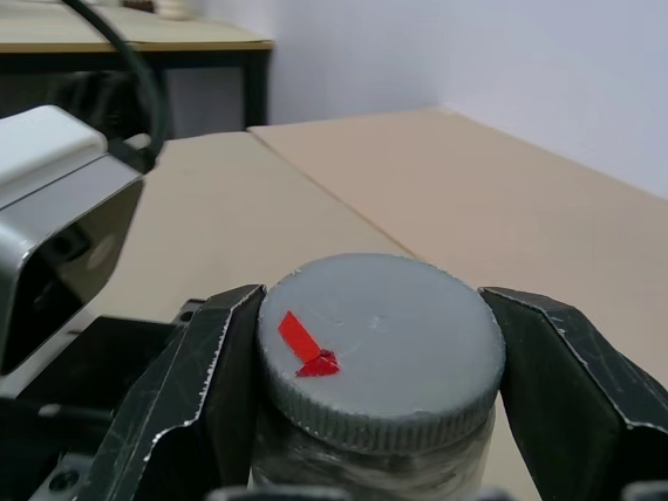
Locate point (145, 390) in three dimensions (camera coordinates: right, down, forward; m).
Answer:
(-0.026, 0.019, 0.063)

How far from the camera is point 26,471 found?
0.11m

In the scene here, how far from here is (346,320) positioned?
0.282ft

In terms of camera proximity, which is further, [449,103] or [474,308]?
[449,103]

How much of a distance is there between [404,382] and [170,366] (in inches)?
1.43

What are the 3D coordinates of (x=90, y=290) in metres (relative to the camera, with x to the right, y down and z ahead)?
(-0.060, 0.010, 0.114)

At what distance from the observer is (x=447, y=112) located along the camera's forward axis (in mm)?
846

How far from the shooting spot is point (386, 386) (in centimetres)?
7.4

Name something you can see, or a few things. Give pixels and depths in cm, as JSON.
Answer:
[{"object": "round grey lid", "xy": [380, 342], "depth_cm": 8.2}]

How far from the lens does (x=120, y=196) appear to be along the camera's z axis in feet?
0.36

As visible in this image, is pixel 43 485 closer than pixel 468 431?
No

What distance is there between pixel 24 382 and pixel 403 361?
0.324 feet

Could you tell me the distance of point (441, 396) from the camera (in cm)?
7.3

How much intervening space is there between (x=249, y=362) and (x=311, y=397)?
1.5 cm

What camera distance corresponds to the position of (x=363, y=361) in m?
0.08

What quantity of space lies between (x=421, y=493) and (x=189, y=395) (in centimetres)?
4.3

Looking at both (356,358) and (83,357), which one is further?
(83,357)

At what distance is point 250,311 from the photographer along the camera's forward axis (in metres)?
0.09
